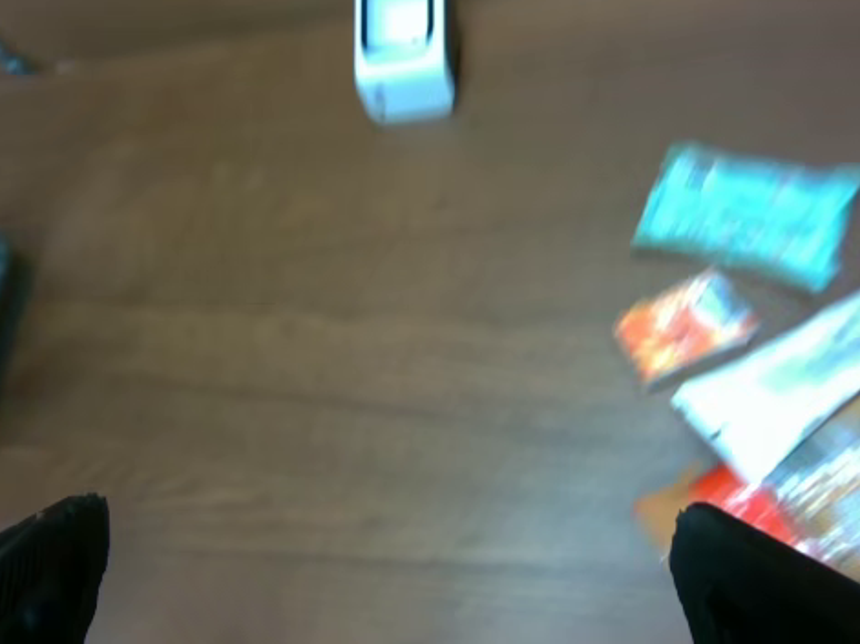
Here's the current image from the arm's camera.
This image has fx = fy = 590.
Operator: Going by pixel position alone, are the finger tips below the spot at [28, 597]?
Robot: Nope.
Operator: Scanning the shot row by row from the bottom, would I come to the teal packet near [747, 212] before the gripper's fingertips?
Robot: Nope.
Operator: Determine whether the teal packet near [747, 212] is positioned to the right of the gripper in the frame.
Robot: yep
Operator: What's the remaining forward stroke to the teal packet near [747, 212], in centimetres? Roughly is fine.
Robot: Looks like 34 cm.
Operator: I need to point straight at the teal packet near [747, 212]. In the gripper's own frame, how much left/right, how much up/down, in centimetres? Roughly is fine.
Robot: Shift 25 cm right and 4 cm down.
